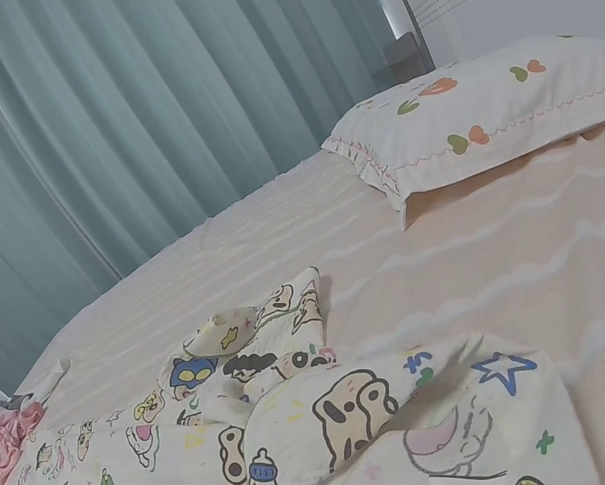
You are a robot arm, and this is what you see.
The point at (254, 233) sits 63 centimetres from the camera.
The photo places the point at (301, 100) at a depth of 144 centimetres.
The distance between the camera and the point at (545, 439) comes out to 8 centimetres.
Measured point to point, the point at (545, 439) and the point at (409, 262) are 19 centimetres apart.
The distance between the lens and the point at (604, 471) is 7 centimetres.
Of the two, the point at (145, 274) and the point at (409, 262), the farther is the point at (145, 274).
